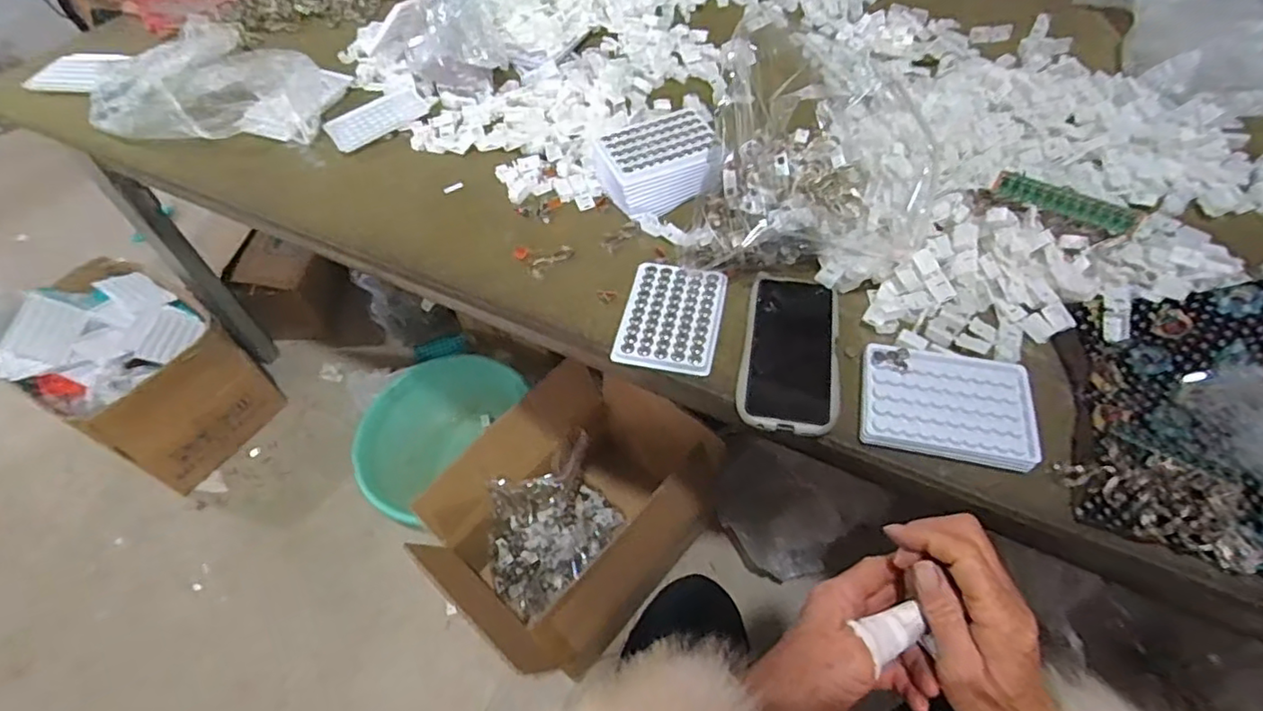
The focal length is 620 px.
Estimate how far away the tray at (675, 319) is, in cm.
60.7
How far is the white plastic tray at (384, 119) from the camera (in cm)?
83.4
